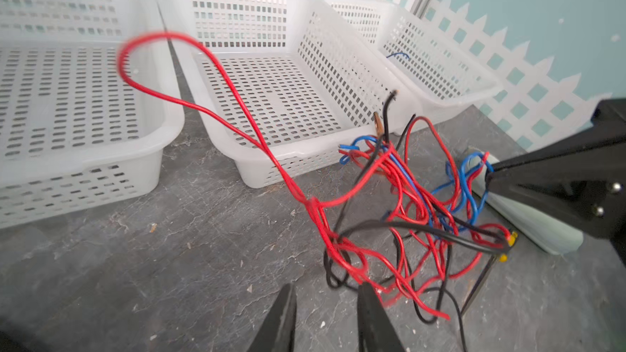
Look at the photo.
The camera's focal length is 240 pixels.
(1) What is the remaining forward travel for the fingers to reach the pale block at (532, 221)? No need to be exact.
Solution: roughly 0.22 meters
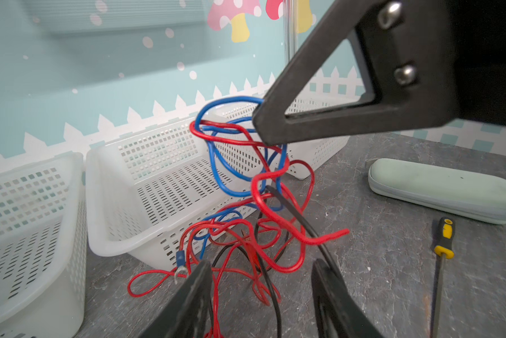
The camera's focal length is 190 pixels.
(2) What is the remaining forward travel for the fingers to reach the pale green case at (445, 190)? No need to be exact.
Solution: roughly 0.17 meters
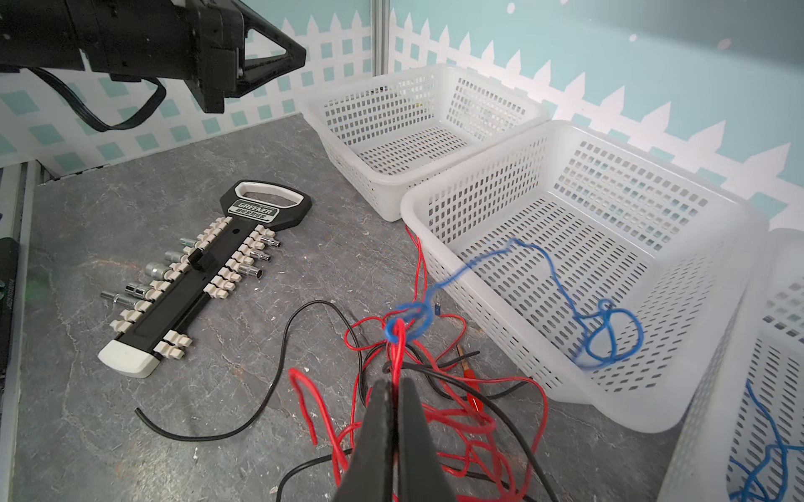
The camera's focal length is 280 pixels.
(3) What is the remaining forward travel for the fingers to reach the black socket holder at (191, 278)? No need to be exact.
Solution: roughly 0.22 meters
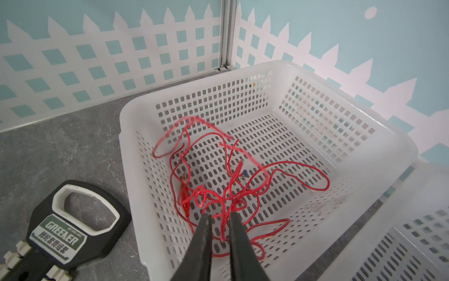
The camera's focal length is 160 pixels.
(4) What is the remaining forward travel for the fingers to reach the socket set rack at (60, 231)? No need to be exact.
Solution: roughly 0.07 meters
